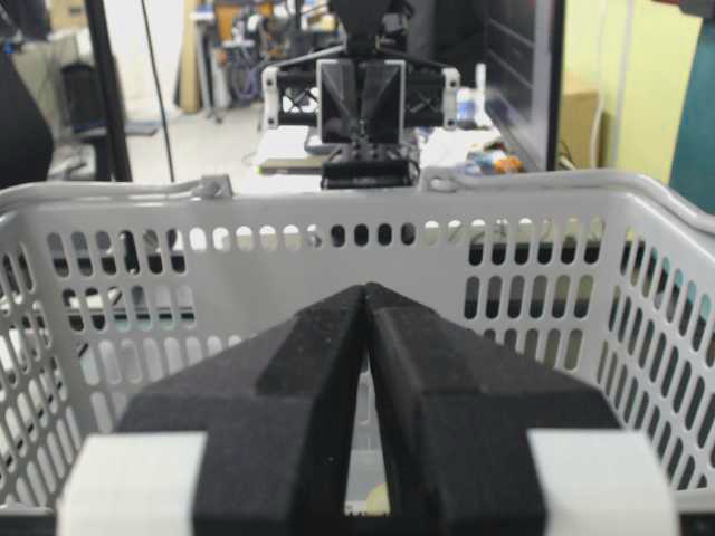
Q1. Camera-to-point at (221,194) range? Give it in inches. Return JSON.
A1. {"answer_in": 17.3}

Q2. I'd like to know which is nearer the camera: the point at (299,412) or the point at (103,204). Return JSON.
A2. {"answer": "point at (299,412)"}

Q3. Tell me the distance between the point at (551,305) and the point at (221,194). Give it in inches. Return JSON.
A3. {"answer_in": 8.8}

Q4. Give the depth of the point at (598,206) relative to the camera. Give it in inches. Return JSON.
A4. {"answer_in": 17.8}

